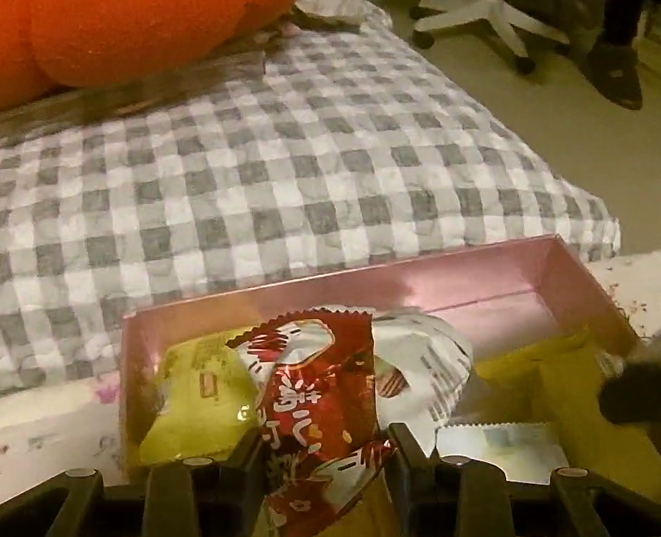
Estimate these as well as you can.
Who's closer to the camera, pixel column 500, row 59 or pixel column 525, row 188?
A: pixel column 525, row 188
B: pixel column 500, row 59
A: pixel column 525, row 188
What's the range from the camera to pixel column 396, row 328?
A: 13 centimetres
B: 36 centimetres
C: 8 centimetres
D: 22 centimetres
D: 22 centimetres
What depth does the camera see pixel column 622, row 167 at?
A: 115 centimetres
B: 49 centimetres
C: 75 centimetres
A: 115 centimetres
